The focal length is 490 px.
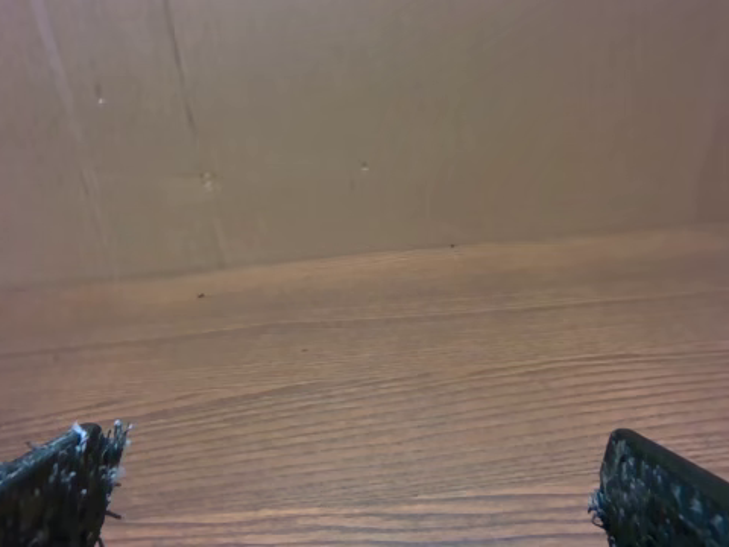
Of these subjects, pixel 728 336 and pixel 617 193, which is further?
pixel 617 193

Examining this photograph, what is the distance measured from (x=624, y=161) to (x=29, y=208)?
2.408ft

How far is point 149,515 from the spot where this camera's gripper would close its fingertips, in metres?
0.276

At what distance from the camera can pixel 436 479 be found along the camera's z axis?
309 millimetres

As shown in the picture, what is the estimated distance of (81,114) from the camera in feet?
1.846

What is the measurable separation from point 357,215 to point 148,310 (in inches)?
10.60

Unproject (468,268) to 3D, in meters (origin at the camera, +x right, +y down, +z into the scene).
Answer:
(0.121, -0.006, 0.571)

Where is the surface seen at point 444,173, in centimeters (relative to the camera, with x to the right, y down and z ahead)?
(9.7, -12.1, 59.7)

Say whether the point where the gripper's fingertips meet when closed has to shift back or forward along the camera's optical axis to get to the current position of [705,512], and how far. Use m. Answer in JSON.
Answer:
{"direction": "back", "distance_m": 0.026}

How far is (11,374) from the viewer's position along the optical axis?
46.5 cm

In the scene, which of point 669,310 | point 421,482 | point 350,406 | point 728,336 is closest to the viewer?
point 421,482

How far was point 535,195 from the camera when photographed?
61.0 cm

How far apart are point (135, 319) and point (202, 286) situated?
88 millimetres

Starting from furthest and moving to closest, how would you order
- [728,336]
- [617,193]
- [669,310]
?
[617,193], [669,310], [728,336]

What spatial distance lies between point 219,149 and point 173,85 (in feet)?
0.273

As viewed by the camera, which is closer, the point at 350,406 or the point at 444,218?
the point at 350,406

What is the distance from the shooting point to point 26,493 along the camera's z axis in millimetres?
69

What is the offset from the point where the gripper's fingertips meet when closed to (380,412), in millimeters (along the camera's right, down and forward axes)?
(12, 69, 274)

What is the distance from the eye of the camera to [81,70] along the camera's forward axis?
1.782ft

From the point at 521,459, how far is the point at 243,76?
1.554 feet

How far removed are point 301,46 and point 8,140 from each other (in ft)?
1.192

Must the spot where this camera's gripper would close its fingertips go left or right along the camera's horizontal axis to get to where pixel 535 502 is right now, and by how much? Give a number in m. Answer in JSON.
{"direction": "right", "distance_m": 0.100}

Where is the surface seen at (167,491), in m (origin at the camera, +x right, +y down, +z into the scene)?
(-0.129, 0.143, 0.322)

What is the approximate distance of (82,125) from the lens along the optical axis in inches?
22.35

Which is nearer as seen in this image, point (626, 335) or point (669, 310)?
point (626, 335)

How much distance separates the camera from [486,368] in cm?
40.3

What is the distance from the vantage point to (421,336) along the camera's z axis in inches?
17.85
